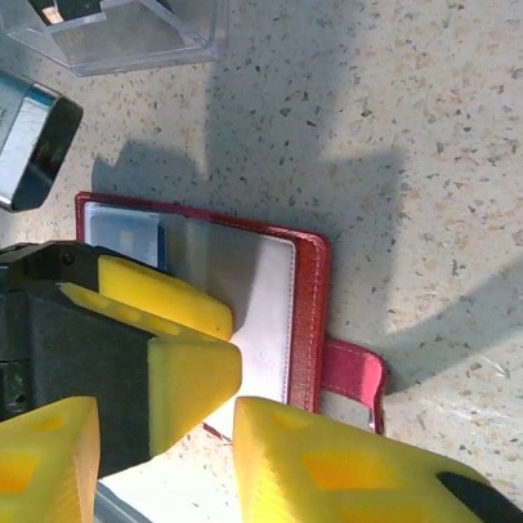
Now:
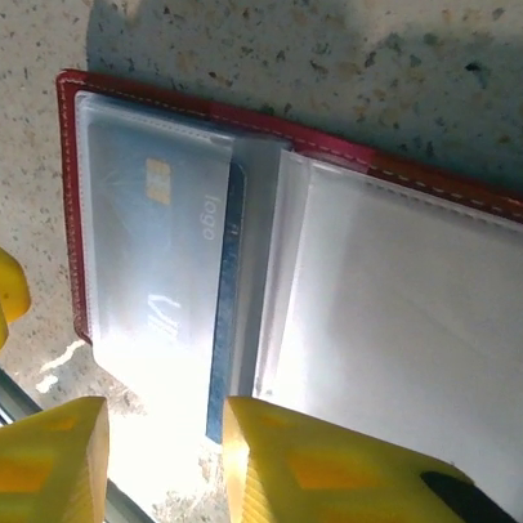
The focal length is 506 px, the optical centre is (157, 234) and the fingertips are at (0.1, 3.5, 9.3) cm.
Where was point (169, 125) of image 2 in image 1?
[131, 212]
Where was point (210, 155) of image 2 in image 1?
[149, 223]
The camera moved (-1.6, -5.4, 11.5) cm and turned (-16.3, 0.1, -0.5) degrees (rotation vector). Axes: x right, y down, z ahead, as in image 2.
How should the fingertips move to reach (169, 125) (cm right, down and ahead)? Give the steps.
In image 1: (131, 212)
Lens distortion: small
Without the rotation = (131, 212) rotated by (16.3, -0.1, 0.5) degrees = (130, 62)
Disparity in y = 62 - 125 = -63 px
Pixels from centre = 62 - 234 = -172 px
Depth = (focal length * move down - pixels from centre * move ahead) / disparity = (506 * (-5.4) - (-172) * 11.5) / (-63) = (-2732.4 - (-1978)) / (-63) = -754.4 / (-63) = 12.0 cm
Right of the camera = (x - centre x) * depth / focal length = (169 - 157) * 12.0 / 506 = 0.3 cm
Down from the camera = (y - centre y) * depth / focal length = (125 - 234) * 12.0 / 506 = -2.6 cm
Offset = (right, down, depth) - fingertips = (0.3, -2.6, 12.0) - (0.1, 3.5, 9.3) = (0.2, -6.1, 2.7) cm
Would the fingertips close on that exact spot? no
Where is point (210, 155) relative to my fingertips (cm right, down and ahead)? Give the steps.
In image 1: (149, 223)
Lens distortion: small
Without the rotation = (149, 223) rotated by (16.3, -0.1, 0.5) degrees = (148, 74)
Disparity in y = 74 - 155 = -81 px
Pixels from centre = 74 - 234 = -160 px
Depth = (focal length * move down - pixels from centre * move ahead) / disparity = (506 * (-5.4) - (-160) * 11.5) / (-81) = (-2732.4 - (-1840)) / (-81) = -892.4 / (-81) = 11.0 cm
Right of the camera = (x - centre x) * depth / focal length = (210 - 157) * 11.0 / 506 = 1.2 cm
Down from the camera = (y - centre y) * depth / focal length = (155 - 234) * 11.0 / 506 = -1.7 cm
Offset = (right, down, depth) - fingertips = (1.2, -1.7, 11.0) - (0.1, 3.5, 9.3) = (1.1, -5.2, 1.7) cm
Would the fingertips close on that exact spot? no
